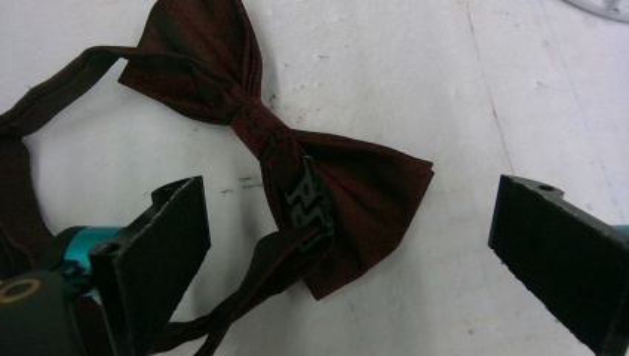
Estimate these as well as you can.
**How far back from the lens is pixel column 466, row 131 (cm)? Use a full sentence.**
From the viewpoint of this photo, pixel column 466, row 131 is 12.8cm away.

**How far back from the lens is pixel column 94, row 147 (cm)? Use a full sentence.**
From the viewpoint of this photo, pixel column 94, row 147 is 12.2cm away.

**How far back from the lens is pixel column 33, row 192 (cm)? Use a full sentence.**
From the viewpoint of this photo, pixel column 33, row 192 is 11.7cm away.

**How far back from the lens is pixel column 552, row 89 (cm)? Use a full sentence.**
From the viewpoint of this photo, pixel column 552, row 89 is 13.3cm away.

